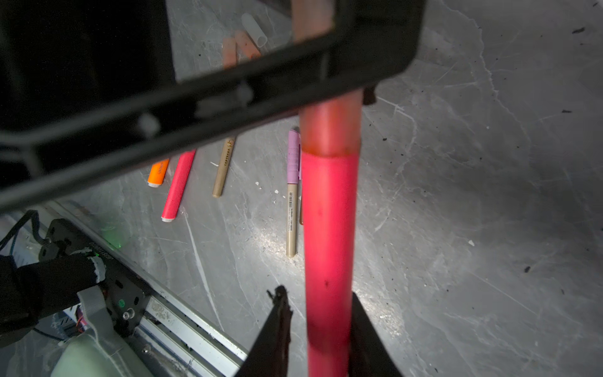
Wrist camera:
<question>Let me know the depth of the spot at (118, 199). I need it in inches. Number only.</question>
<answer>12.1</answer>
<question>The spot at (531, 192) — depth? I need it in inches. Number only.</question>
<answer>7.9</answer>
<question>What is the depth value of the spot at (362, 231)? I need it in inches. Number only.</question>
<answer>9.2</answer>
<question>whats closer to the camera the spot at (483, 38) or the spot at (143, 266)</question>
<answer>spot at (483, 38)</answer>
